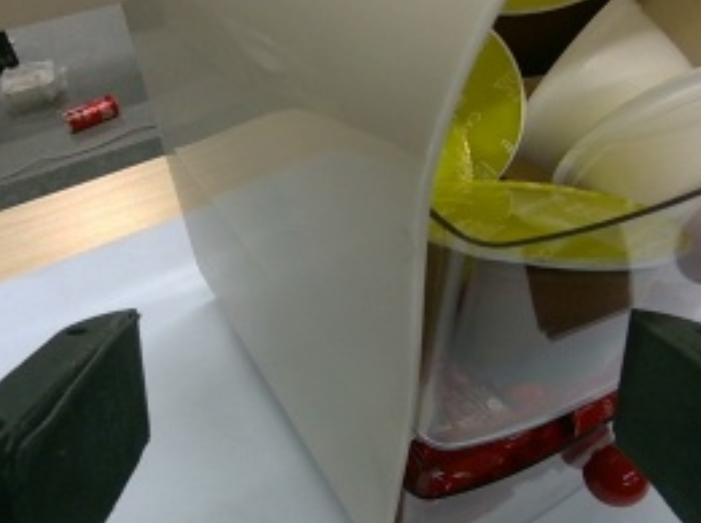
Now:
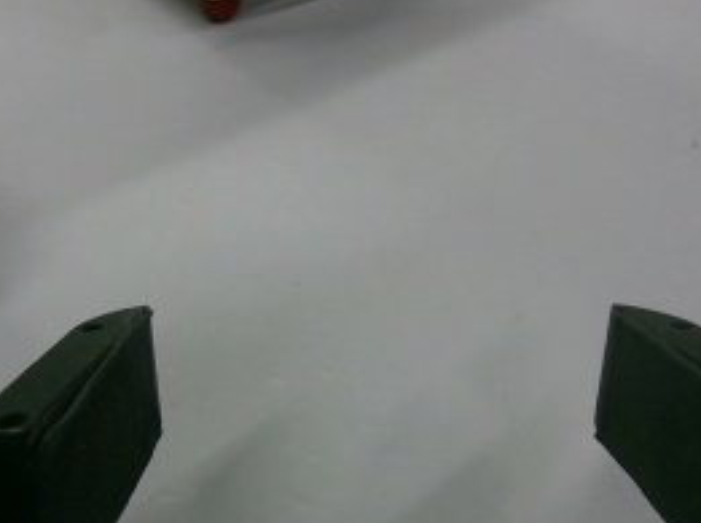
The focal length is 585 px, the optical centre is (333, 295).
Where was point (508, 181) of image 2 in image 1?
out of view
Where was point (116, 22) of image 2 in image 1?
out of view
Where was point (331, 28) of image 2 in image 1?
out of view
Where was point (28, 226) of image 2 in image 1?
out of view
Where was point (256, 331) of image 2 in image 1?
out of view
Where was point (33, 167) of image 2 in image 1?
out of view
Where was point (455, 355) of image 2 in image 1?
out of view
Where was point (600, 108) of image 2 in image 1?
out of view
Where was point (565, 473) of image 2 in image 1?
out of view
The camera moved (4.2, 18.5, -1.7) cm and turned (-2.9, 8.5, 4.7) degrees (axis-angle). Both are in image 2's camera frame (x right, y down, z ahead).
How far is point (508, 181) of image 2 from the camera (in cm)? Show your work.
In image 1: out of view, so can't triangulate
Depth by eye ≈ 17.8 cm
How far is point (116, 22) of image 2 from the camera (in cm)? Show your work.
In image 1: out of view, so can't triangulate
Depth by eye ≈ 22.9 cm
